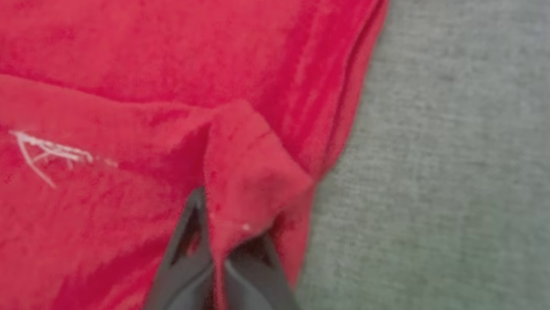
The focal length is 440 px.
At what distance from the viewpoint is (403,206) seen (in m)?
0.099

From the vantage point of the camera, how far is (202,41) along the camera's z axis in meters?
0.109

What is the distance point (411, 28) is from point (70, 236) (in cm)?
9.5

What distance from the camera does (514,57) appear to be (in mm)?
109

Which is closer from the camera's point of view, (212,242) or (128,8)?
(212,242)

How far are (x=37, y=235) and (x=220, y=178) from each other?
0.048 m

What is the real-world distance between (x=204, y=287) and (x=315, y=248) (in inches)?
1.24

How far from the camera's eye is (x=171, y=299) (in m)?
0.069

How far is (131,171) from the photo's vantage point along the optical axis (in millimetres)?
99

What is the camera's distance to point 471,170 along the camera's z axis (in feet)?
0.331

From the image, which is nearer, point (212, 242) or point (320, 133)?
point (212, 242)

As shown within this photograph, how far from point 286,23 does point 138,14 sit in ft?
0.127

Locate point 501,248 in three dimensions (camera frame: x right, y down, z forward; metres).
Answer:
(0.047, 0.019, 0.096)

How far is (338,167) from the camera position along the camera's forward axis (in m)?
0.101

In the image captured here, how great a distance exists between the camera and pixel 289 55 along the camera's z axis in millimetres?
106

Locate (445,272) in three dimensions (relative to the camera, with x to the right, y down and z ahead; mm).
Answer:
(35, 24, 95)

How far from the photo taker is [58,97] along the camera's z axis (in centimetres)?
10.4

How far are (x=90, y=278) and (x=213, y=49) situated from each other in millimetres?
62

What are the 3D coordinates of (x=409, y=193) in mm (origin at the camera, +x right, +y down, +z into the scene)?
(29, 8, 99)

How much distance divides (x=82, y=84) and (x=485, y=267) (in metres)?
0.102
